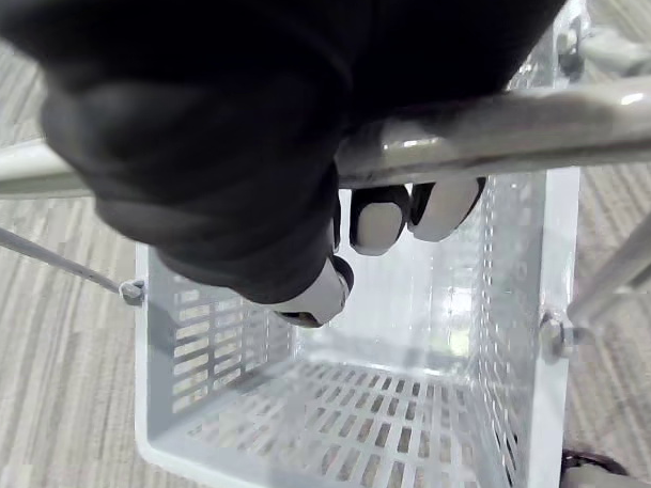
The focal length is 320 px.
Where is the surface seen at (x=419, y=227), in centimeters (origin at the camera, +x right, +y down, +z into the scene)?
(2.9, -0.5, 10.2)

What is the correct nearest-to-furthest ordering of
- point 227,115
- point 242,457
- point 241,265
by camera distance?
1. point 227,115
2. point 241,265
3. point 242,457

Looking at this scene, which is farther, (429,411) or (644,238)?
(429,411)

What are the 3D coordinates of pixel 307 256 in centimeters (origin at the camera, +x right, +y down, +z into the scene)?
(-0.4, 0.3, 7.8)

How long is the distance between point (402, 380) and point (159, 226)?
35.8cm

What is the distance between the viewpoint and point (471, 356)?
1.133ft

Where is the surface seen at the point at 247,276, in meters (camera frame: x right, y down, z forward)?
(-0.018, 0.007, 0.074)

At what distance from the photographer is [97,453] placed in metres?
0.618

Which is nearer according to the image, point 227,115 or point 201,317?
point 227,115

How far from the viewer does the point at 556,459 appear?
15.4 cm

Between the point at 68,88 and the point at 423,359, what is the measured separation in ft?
1.292

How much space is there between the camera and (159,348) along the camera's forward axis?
271 millimetres

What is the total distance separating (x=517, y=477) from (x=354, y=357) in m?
0.236

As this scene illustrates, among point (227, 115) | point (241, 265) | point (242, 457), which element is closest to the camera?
point (227, 115)

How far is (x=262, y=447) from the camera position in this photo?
25.4 cm

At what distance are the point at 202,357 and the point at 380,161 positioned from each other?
0.306 meters

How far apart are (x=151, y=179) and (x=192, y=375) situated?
0.304 m

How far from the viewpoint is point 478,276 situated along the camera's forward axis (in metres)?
0.359

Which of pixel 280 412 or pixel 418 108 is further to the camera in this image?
pixel 280 412

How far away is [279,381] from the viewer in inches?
13.89

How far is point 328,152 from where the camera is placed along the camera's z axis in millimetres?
63

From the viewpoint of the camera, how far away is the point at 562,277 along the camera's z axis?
0.155 m

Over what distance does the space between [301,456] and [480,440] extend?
13.9 centimetres
